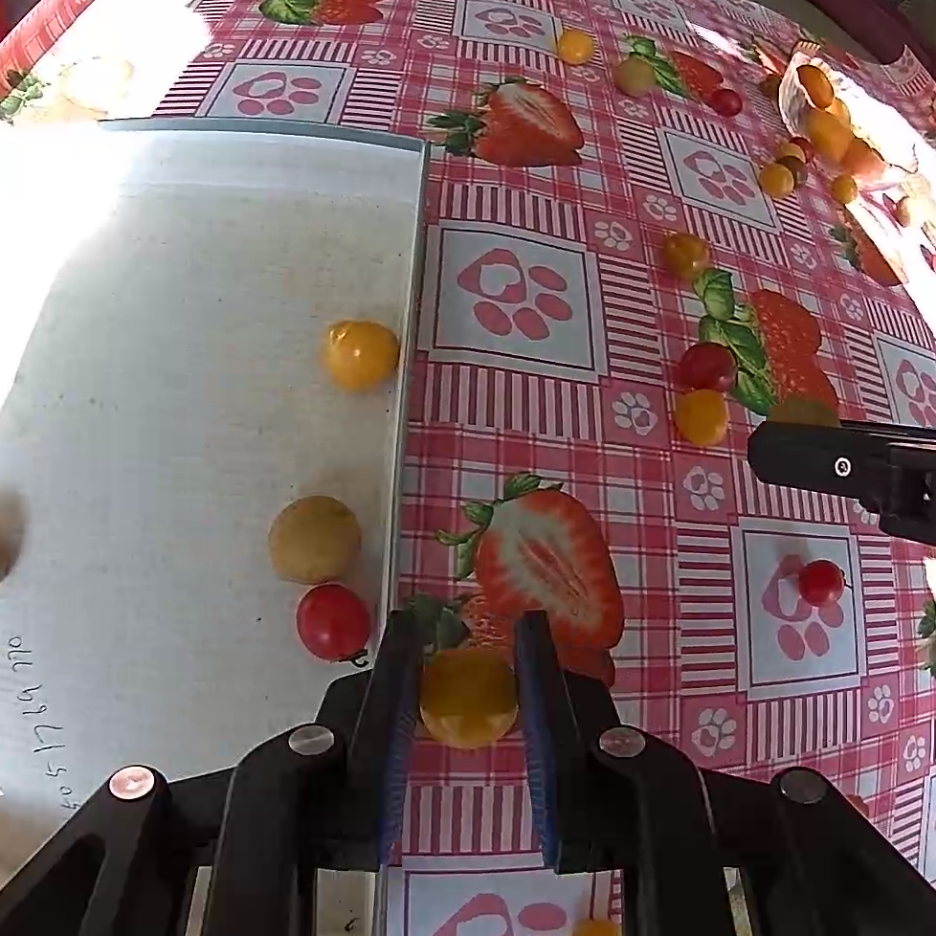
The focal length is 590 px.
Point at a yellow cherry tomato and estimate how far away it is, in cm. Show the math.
Position in the image: (359, 351)
Endpoints: (322, 355), (398, 355)
Span in pixels = 398 - 322 = 76 px
Real span ~ 2.5 cm
Depth = focal length * real span / span in pixels = 590 * 2.5 / 76 = 19.4 cm
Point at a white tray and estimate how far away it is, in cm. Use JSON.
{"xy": [88, 365], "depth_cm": 18.1}
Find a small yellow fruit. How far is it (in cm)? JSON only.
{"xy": [577, 45], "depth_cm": 29.1}
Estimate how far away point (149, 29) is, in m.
0.26
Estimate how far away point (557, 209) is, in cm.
25.4
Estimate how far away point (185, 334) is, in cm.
19.3
